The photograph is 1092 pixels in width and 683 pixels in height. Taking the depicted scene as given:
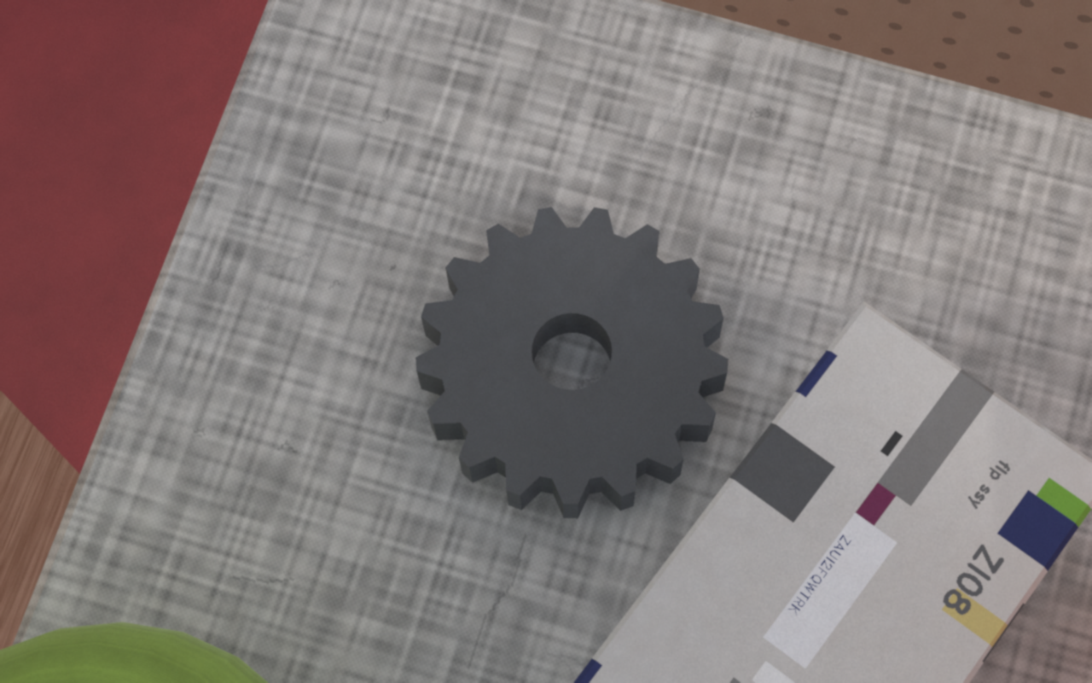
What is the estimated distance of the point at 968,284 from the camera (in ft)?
1.121

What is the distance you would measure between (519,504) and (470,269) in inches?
1.55

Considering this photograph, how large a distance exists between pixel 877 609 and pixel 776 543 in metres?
0.017

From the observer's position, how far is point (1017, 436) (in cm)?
29.3

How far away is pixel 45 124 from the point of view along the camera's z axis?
125.6 centimetres

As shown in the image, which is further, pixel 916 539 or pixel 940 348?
pixel 940 348

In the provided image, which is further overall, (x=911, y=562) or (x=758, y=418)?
(x=758, y=418)

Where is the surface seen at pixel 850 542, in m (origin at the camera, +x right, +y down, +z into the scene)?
(0.043, 0.029, 0.289)

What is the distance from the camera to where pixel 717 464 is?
0.333 meters

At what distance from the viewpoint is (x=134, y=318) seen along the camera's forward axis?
3.986 ft

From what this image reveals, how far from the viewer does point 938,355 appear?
11.73 inches

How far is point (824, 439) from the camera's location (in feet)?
0.964

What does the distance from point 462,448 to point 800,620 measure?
0.217ft

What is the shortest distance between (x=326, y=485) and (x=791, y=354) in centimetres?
8.0

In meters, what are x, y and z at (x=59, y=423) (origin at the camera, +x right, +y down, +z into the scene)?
(-0.287, 0.048, 1.195)

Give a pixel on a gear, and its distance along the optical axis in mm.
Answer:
[595,417], 325 mm

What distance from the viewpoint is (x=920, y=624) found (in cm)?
28.5
